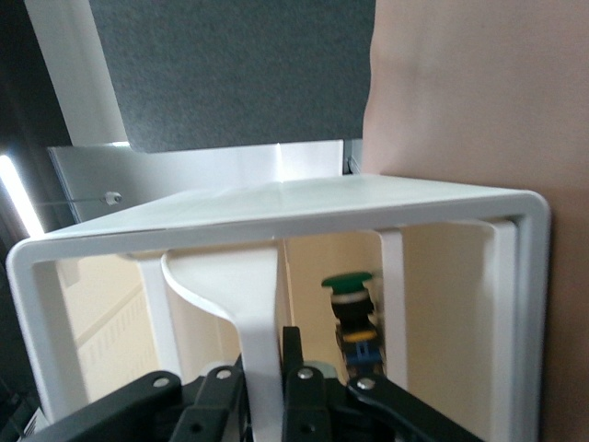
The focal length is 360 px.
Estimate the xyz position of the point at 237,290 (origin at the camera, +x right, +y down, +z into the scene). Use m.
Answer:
(-0.025, 0.027, 0.148)

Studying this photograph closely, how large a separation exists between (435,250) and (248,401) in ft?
0.593

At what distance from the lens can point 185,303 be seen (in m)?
0.207

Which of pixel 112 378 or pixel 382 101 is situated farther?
pixel 382 101

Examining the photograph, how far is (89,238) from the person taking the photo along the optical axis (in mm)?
183

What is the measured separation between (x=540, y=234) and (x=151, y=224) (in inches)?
8.53

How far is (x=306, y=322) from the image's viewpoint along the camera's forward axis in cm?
28.9

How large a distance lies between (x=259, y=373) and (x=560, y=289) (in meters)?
0.179

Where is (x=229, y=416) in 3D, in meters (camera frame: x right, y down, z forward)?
(-0.017, 0.049, 0.091)

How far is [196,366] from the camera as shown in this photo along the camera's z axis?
0.216 m

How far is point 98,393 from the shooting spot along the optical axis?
0.761 ft

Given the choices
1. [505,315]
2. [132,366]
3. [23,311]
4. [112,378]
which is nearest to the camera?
[23,311]

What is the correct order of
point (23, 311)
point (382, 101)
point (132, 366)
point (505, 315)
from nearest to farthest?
point (23, 311)
point (505, 315)
point (132, 366)
point (382, 101)

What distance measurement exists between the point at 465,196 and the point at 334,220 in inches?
2.91

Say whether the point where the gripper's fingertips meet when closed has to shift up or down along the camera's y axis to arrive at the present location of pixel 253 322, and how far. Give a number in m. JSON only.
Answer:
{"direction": "up", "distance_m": 0.029}

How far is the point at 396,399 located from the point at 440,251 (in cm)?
16.9

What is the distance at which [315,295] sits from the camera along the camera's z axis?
282 millimetres

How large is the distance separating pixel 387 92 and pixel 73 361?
0.447 meters

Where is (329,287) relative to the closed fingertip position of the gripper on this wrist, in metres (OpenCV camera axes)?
(0.034, -0.016, 0.100)

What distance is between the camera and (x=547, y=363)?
21.3 cm

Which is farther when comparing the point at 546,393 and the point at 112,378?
the point at 112,378

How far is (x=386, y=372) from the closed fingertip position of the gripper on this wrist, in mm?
91

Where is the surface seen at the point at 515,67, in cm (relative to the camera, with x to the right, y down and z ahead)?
(13.7, -9.8, 22.1)

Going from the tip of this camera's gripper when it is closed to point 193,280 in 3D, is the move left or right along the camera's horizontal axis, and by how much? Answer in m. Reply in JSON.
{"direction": "left", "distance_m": 0.037}

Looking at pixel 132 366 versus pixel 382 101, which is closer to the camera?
pixel 132 366

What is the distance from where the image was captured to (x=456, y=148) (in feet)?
0.998

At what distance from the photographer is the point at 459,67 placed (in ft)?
0.946
